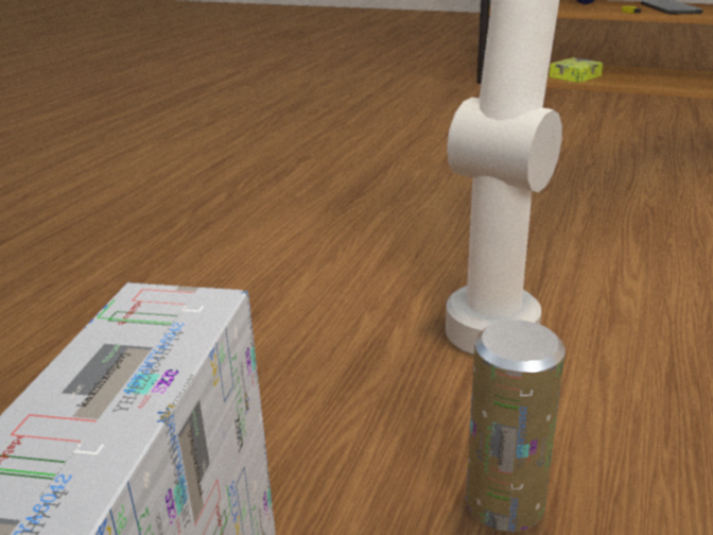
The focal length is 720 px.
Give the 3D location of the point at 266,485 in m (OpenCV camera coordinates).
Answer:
(-0.046, 0.111, 0.368)

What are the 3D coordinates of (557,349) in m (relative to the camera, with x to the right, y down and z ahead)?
(0.117, 0.048, 0.412)

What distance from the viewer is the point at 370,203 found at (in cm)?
96.5

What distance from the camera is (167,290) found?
12.68 inches

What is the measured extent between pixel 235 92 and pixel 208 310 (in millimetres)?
1288

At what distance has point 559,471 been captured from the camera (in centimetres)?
51.0

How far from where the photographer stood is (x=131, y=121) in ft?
4.406

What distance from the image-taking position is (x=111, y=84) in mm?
1610

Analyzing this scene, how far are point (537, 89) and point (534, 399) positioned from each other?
259 millimetres

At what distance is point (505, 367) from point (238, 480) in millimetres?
164

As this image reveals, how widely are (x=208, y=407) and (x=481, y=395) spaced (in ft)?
0.646

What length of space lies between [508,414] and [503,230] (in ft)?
0.706

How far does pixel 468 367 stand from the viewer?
0.626m

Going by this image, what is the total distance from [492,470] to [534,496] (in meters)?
0.034

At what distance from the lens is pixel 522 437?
42.3 cm

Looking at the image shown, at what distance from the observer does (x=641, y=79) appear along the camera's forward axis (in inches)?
59.53

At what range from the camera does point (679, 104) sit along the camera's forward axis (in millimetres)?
1367

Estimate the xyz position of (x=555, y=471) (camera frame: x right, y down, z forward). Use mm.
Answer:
(143, 147, 511)
